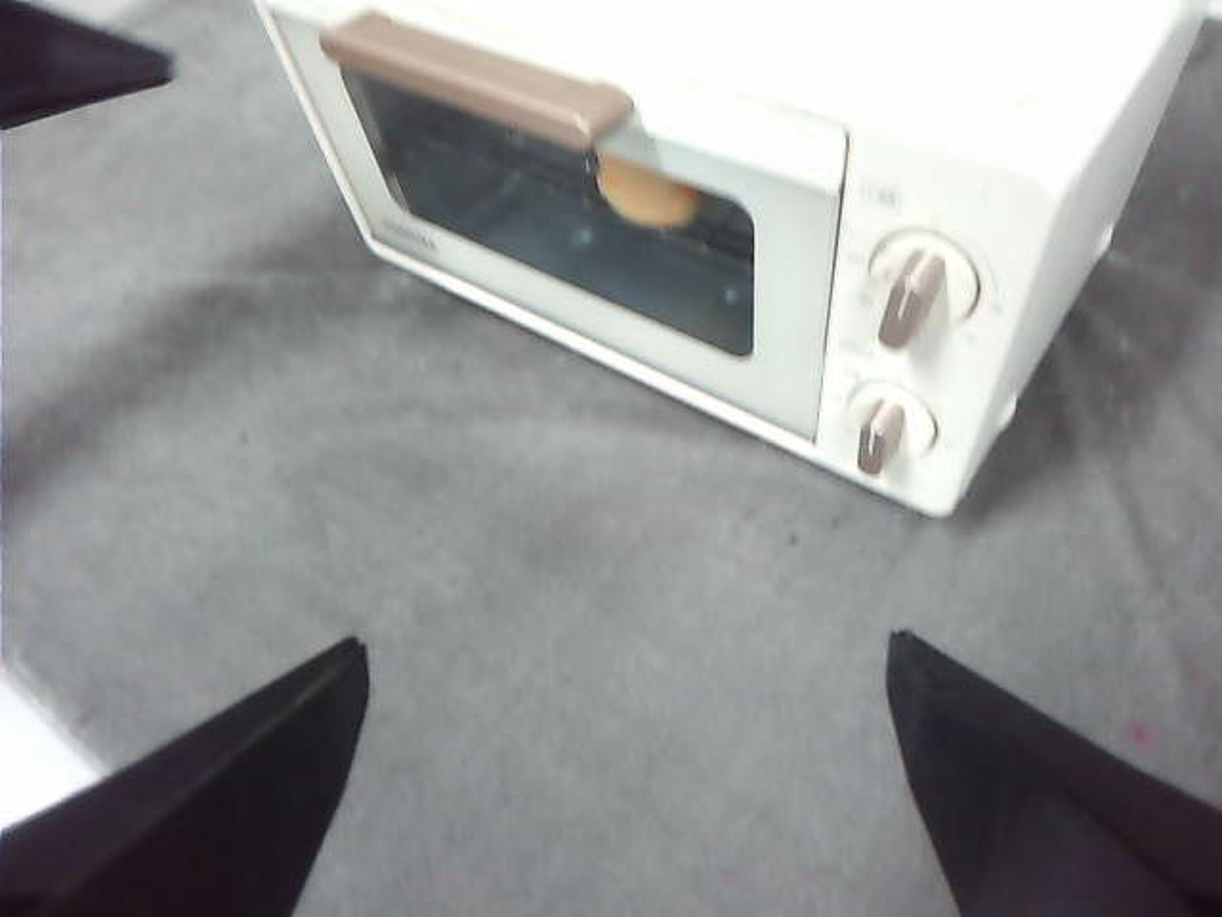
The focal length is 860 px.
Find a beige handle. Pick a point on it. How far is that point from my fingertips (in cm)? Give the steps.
Where the fingertips would meet: pixel (633, 662), depth: about 12.3 cm
Beige handle: pixel (562, 109), depth: about 29.6 cm
Forward = object depth - fingertip depth = 29.6 - 12.3 = 17.3 cm
Right of the fingertips: about -2.3 cm
Down from the fingertips: about -14.9 cm
Straight-line distance = sqrt(forward^2 + right^2 + down^2) = sqrt(17.3^2 + (-2.3)^2 + (-14.9)^2) = 22.9 cm
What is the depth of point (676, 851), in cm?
33.5
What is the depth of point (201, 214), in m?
0.601
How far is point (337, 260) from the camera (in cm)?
55.9
